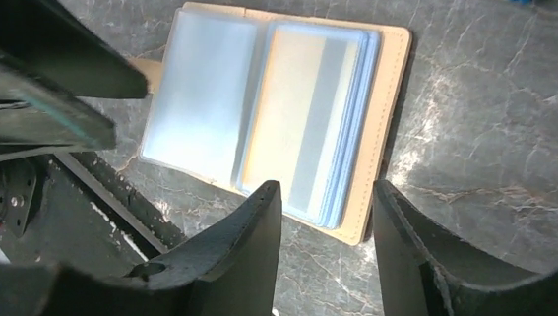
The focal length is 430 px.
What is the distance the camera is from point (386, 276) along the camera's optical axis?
0.11 m

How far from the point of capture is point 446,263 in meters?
0.07

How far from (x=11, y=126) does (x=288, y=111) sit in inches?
4.70

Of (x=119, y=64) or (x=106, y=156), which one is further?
(x=106, y=156)

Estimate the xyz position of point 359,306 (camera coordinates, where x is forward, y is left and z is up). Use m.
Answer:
(0.206, -0.040, -0.072)

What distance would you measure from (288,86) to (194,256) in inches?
5.76

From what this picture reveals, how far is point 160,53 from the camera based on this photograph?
29.8 cm

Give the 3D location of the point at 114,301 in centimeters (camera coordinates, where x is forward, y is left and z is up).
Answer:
(4.4, 1.6, -1.4)

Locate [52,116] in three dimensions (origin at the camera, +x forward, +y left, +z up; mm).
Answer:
(187, 93, 17)

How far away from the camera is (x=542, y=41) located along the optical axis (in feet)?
0.50

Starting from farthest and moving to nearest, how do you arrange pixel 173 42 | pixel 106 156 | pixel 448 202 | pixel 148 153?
1. pixel 106 156
2. pixel 148 153
3. pixel 173 42
4. pixel 448 202

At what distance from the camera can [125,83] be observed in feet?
0.77

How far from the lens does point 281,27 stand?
0.728ft

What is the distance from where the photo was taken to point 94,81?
23.4 centimetres

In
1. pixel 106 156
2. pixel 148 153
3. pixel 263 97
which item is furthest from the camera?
pixel 106 156

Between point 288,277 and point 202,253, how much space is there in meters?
0.15

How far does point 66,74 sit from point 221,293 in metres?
0.20

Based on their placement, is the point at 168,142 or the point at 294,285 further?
the point at 168,142

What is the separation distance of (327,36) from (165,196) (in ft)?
0.52

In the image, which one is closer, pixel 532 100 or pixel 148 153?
pixel 532 100

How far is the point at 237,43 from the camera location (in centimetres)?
24.0

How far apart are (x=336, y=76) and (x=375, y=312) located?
0.11 m

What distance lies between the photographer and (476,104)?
6.65 inches
